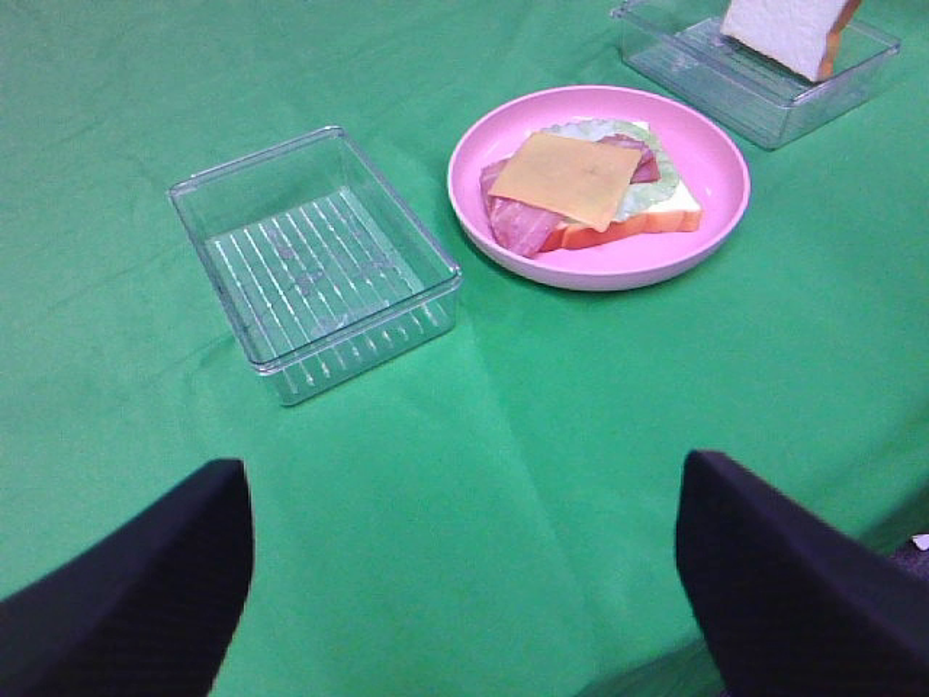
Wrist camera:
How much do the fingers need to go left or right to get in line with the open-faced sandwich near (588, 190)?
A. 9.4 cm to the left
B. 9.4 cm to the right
B
